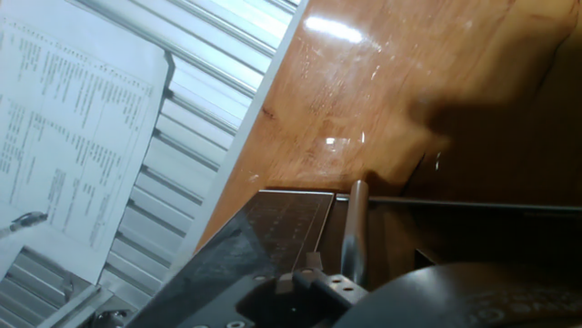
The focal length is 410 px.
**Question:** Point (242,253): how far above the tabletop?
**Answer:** ~0.192 meters.

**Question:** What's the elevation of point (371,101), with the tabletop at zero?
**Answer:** ~0.000 meters.

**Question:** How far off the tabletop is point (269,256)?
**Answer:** ~0.192 meters.

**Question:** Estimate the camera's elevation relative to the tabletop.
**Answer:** ~0.410 meters.

